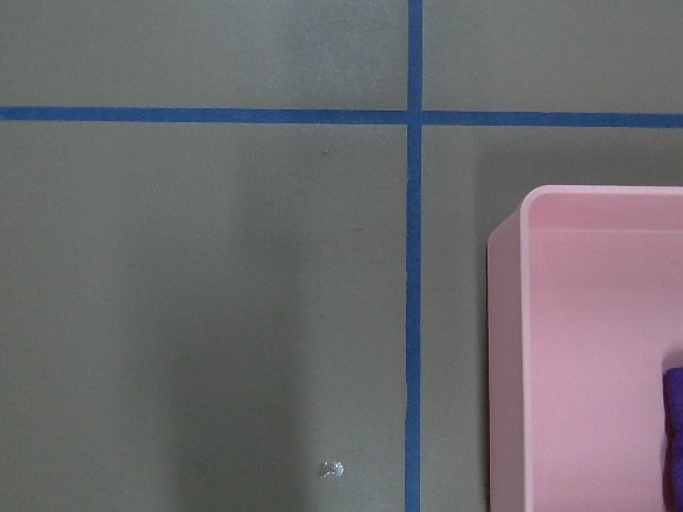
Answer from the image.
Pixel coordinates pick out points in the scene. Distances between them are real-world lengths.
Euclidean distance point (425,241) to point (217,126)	17 centimetres.
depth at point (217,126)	38 centimetres.
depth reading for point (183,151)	38 centimetres.
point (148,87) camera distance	38 centimetres.
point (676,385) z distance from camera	35 centimetres.
